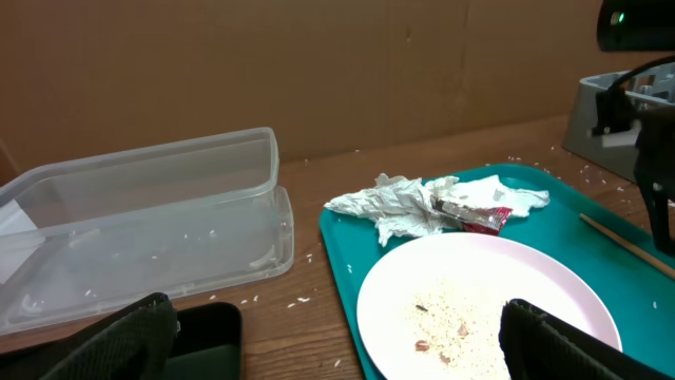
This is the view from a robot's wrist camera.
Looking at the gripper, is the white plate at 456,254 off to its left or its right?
right
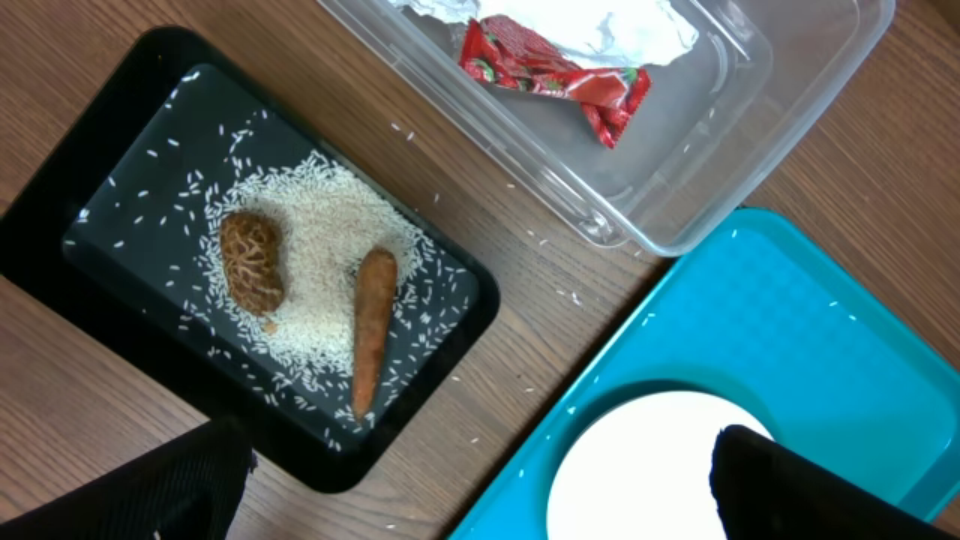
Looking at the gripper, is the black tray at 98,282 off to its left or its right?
left
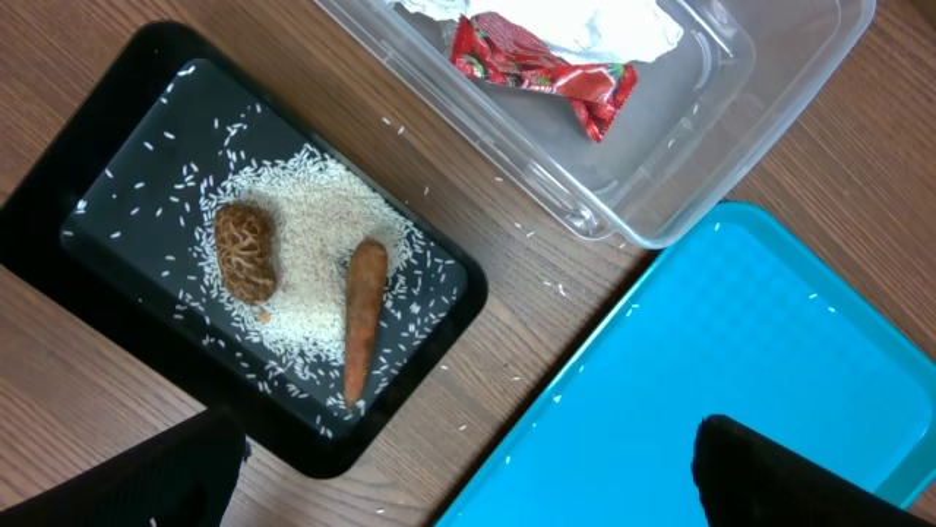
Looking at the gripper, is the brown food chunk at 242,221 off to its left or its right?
left
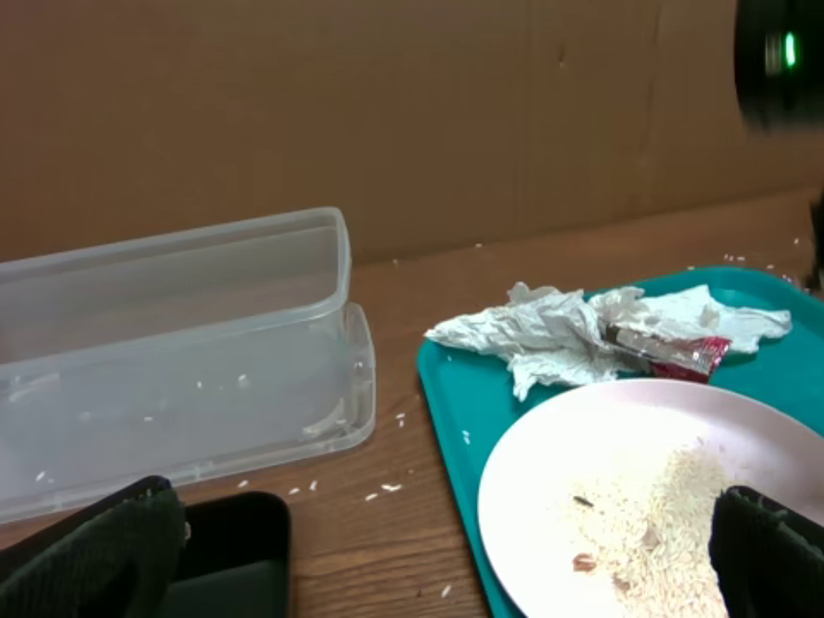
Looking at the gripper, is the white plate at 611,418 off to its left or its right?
right
